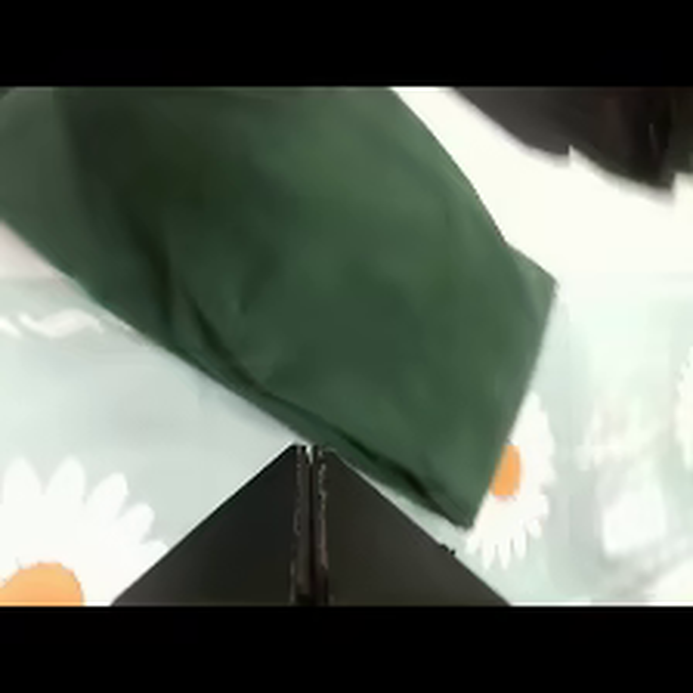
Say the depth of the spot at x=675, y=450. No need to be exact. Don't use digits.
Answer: Six hundred fifty-two millimetres.
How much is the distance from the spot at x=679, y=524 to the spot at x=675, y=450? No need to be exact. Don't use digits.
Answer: Sixty-six millimetres.
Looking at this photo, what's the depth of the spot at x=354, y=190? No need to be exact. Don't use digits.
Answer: Four hundred one millimetres.
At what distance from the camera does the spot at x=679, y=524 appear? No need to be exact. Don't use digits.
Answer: Six hundred fifty-four millimetres.
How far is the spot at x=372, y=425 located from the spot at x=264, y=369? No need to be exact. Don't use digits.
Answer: Seventy-five millimetres.
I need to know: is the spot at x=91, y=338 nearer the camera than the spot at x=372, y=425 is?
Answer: Yes.
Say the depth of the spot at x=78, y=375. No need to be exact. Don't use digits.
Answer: Three hundred ten millimetres.
